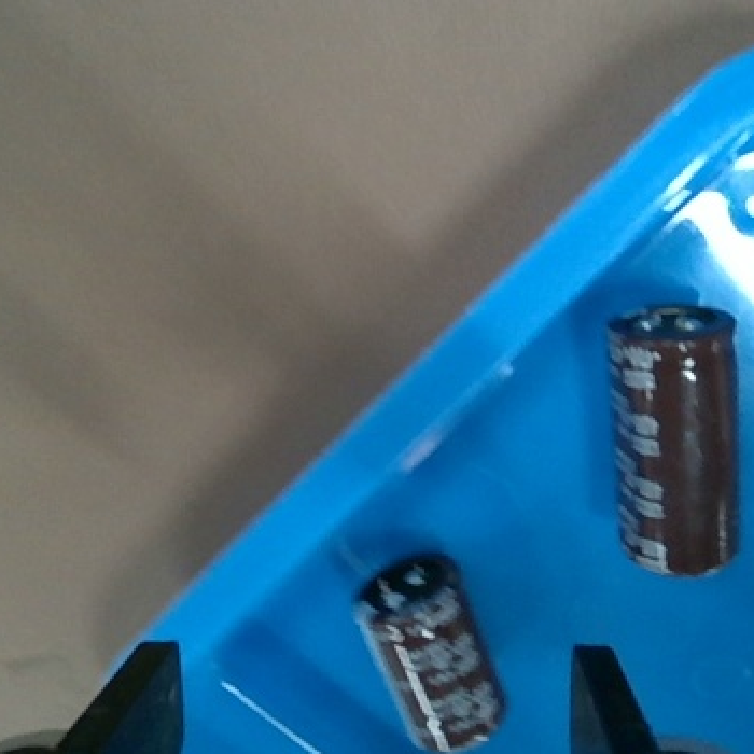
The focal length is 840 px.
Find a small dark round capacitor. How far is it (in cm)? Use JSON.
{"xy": [671, 352], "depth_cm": 18.3}
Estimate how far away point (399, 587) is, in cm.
21.9
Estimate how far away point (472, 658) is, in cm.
21.9
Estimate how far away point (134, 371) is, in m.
0.225
